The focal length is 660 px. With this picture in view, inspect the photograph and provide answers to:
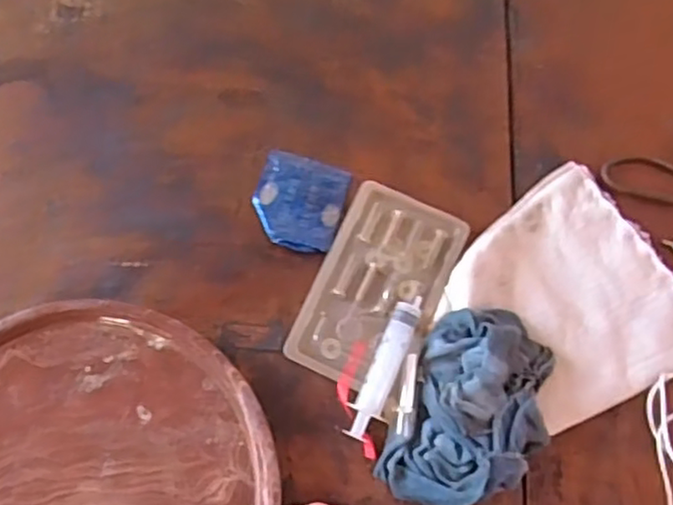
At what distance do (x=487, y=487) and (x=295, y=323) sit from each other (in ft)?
0.641

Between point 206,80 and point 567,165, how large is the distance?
34.0 centimetres

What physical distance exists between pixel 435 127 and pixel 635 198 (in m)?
0.189

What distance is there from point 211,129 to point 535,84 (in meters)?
0.314

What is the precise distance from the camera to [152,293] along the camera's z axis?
55.7 centimetres

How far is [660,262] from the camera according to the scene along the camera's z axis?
62.2 centimetres

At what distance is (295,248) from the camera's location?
58.0 cm

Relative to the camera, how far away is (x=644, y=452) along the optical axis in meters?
0.568

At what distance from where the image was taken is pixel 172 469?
497 millimetres

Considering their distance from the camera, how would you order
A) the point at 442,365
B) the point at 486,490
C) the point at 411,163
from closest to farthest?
the point at 486,490
the point at 442,365
the point at 411,163

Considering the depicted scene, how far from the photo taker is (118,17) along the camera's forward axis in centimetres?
64.3

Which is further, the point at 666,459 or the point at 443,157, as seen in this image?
the point at 443,157

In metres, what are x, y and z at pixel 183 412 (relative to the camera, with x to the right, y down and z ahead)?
(-0.123, 0.129, 0.514)

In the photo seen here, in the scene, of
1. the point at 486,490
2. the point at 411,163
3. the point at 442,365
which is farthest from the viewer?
the point at 411,163

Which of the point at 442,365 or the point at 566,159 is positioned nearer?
the point at 442,365

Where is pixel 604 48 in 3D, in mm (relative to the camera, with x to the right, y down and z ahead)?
(258, -199, 704)

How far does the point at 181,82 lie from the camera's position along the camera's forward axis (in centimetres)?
62.7

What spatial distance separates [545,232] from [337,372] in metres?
0.225

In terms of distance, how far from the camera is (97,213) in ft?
1.897

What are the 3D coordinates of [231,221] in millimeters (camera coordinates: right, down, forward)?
(-95, -27, 589)

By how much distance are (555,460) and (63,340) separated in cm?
41.3

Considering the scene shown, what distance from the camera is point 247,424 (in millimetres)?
513

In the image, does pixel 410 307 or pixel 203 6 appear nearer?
pixel 410 307
